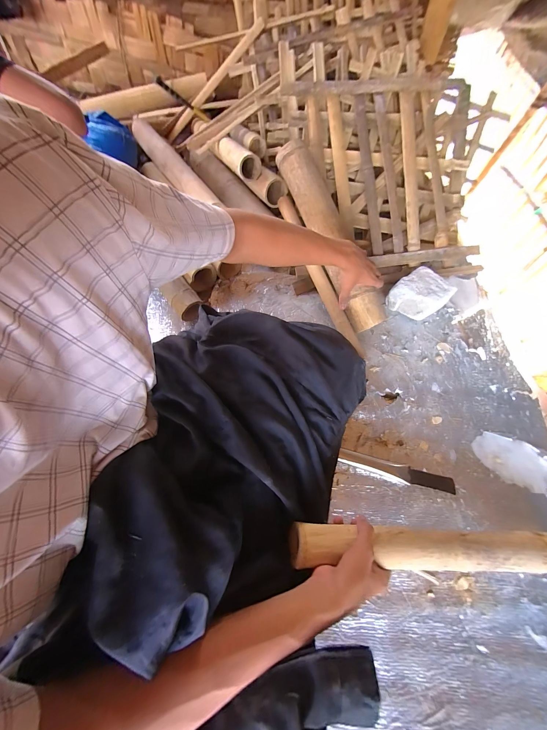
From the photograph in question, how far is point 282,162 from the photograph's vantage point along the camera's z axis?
0.702m

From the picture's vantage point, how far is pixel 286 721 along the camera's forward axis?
0.259 meters

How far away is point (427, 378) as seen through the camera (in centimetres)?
65.6

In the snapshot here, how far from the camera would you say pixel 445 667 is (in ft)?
1.370

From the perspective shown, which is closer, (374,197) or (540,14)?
(374,197)

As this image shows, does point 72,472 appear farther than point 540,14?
No

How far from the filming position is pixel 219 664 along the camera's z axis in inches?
10.69

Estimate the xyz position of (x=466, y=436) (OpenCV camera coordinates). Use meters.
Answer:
(0.437, 0.163, 0.596)

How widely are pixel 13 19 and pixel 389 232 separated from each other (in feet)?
5.022

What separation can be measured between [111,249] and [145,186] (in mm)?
78

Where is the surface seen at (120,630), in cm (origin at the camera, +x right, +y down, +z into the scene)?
(-15.1, 26.1, 25.8)

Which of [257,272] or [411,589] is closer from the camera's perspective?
[411,589]

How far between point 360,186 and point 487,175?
1.507m

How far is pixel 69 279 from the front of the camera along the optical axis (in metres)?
0.203

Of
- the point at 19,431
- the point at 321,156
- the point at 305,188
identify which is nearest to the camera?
the point at 19,431

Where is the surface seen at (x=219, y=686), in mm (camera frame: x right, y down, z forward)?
(-55, 326, 266)

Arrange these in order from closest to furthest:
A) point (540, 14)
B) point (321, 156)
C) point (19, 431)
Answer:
1. point (19, 431)
2. point (321, 156)
3. point (540, 14)

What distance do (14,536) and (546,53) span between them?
8.516 feet

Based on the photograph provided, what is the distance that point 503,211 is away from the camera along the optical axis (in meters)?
1.593

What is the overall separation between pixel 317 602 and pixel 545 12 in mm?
2590

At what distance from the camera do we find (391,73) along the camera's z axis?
2.542 feet

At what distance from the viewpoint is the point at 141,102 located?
97.2cm

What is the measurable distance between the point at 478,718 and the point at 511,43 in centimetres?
288.2
